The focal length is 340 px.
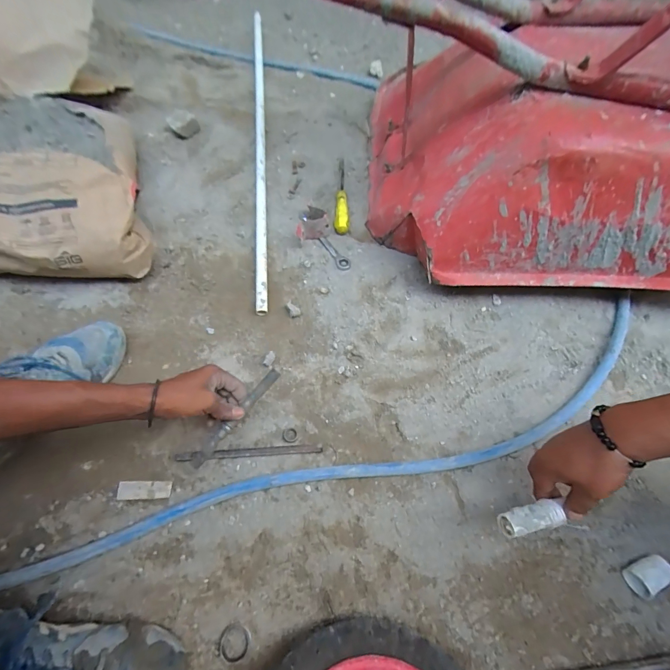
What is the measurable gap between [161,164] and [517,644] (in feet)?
3.378

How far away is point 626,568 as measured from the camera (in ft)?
1.527

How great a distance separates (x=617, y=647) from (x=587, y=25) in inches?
36.43

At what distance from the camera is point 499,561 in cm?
47.4

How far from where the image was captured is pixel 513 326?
629mm

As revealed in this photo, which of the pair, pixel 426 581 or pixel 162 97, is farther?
pixel 162 97

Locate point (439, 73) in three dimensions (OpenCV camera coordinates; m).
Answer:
(0.209, -0.525, 0.688)

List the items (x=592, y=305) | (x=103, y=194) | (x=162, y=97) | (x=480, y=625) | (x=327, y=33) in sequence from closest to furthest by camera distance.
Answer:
(x=480, y=625)
(x=103, y=194)
(x=592, y=305)
(x=162, y=97)
(x=327, y=33)

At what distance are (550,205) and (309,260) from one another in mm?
409

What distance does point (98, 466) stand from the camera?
502 mm

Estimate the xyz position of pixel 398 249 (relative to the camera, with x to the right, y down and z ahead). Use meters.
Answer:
(0.126, -0.169, 0.681)

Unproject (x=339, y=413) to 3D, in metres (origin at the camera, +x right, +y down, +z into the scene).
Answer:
(0.007, 0.127, 0.554)

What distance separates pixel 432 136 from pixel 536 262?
29.3 centimetres

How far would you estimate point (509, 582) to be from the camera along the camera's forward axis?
46.5cm

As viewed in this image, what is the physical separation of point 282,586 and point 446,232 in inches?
22.56

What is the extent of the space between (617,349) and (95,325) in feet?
2.826

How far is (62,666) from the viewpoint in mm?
350

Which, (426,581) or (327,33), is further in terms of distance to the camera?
(327,33)

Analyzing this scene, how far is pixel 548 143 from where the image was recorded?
1.568ft

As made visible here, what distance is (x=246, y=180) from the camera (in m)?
0.742

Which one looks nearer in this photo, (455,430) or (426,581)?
(426,581)

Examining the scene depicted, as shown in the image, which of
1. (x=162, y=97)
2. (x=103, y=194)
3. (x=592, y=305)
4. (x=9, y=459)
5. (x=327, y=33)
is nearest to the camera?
(x=9, y=459)

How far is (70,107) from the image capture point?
0.663 m
